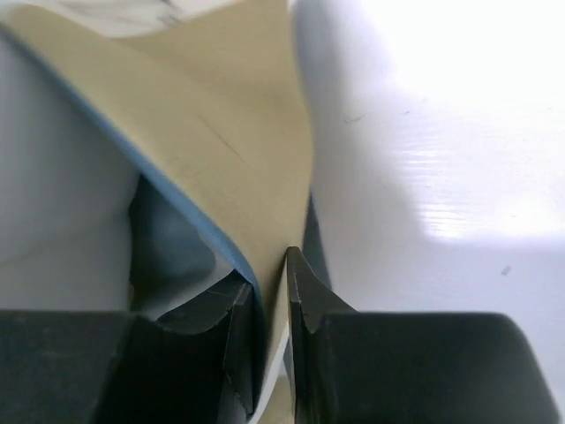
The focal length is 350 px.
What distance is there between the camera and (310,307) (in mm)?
83

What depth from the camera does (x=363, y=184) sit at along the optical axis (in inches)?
10.36

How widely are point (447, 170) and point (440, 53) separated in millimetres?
83

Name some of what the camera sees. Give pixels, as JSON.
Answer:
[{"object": "pillowcase", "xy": [239, 132]}]

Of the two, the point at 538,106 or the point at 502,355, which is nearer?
the point at 502,355

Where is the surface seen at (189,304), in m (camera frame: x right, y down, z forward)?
(-0.025, 0.023, 0.084)

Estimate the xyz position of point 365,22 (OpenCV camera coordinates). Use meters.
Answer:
(0.059, -0.146, 0.269)

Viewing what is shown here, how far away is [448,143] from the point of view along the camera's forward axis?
23.5 centimetres

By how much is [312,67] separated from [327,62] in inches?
0.54

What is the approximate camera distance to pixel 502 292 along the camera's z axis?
0.216 meters

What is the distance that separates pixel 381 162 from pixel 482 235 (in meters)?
0.084

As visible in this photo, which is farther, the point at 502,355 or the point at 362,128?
the point at 362,128

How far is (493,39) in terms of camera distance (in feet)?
0.737

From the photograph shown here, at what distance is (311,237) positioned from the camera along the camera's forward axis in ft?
0.927

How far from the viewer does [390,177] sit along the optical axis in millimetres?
253

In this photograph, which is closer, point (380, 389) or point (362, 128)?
point (380, 389)

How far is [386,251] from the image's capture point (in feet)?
0.830

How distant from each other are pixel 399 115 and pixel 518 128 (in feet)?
0.249
